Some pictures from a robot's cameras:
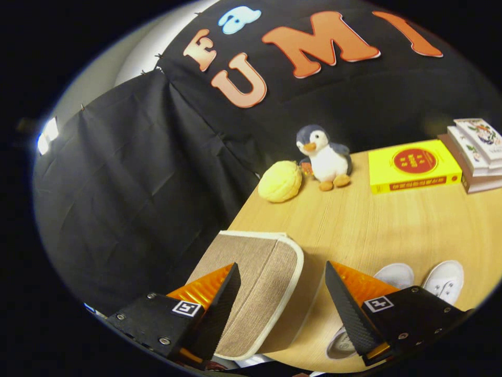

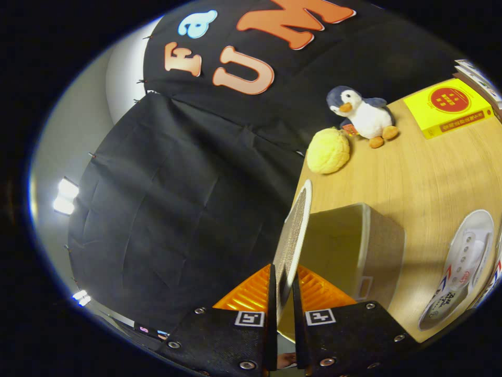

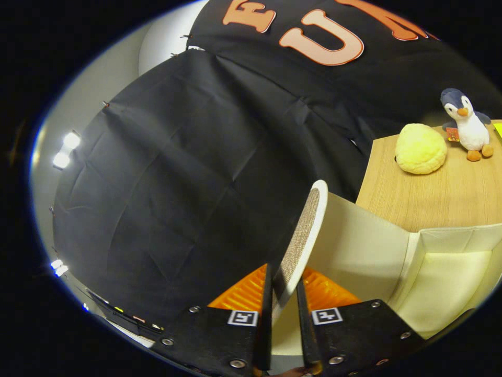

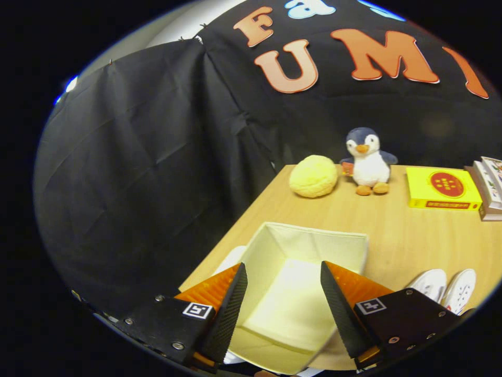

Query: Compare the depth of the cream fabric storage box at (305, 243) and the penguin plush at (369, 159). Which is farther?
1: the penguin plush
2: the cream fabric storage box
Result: 1: the penguin plush
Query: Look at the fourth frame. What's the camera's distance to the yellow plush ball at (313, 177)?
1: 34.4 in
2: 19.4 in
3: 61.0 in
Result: 2: 19.4 in
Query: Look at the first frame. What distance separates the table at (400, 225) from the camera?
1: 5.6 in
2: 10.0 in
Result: 2: 10.0 in
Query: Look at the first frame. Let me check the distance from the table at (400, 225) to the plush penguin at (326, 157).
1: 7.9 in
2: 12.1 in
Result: 2: 12.1 in
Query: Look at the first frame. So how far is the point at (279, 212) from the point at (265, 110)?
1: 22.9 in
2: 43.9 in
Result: 1: 22.9 in
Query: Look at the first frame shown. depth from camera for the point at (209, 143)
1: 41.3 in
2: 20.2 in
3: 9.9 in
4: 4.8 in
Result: 1: 41.3 in
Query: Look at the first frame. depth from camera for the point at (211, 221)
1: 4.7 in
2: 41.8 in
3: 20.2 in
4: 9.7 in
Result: 2: 41.8 in
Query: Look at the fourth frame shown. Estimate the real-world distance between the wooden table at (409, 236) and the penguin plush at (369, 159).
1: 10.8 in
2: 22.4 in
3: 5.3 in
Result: 1: 10.8 in
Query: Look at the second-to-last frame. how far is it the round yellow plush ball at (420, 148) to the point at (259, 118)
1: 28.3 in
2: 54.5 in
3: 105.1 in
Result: 1: 28.3 in
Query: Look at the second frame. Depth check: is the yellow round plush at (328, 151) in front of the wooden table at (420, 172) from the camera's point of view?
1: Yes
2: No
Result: 2: No
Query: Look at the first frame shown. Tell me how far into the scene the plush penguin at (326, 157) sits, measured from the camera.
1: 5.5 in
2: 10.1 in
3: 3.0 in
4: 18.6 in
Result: 4: 18.6 in
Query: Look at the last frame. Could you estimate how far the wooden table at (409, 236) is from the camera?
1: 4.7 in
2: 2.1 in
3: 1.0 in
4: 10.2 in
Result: 4: 10.2 in
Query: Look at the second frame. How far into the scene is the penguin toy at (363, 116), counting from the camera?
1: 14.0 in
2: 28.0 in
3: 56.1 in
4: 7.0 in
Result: 1: 14.0 in
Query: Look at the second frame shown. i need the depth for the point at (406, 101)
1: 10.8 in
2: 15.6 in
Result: 1: 10.8 in
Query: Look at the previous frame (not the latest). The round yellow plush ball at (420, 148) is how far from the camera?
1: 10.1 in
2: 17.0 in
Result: 1: 10.1 in
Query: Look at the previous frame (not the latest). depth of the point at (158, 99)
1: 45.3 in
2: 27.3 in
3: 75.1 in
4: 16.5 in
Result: 2: 27.3 in
